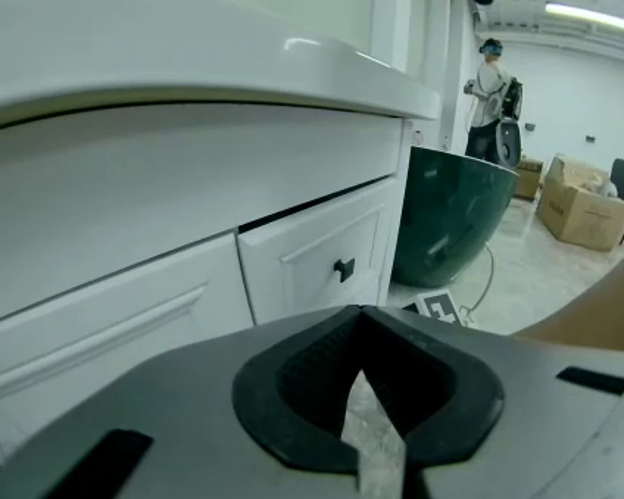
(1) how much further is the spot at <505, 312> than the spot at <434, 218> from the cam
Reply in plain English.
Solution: How much farther the spot at <505, 312> is than the spot at <434, 218> from the camera: 22.5 centimetres.
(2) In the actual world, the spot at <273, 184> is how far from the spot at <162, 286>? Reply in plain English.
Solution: The spot at <273, 184> and the spot at <162, 286> are 11.2 centimetres apart.
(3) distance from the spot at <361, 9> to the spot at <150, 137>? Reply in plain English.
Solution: The segment joining the spot at <361, 9> and the spot at <150, 137> has a length of 141.2 centimetres.
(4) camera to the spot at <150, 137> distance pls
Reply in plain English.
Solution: The estimated depth of the spot at <150, 137> from the camera is 10.4 centimetres.
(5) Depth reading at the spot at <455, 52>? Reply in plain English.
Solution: From the lens, the spot at <455, 52> is about 164.5 centimetres away.
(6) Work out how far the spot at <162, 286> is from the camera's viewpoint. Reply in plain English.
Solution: In camera coordinates, the spot at <162, 286> has a depth of 14.6 centimetres.
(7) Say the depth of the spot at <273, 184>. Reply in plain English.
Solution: The range from the camera to the spot at <273, 184> is 18.1 centimetres.
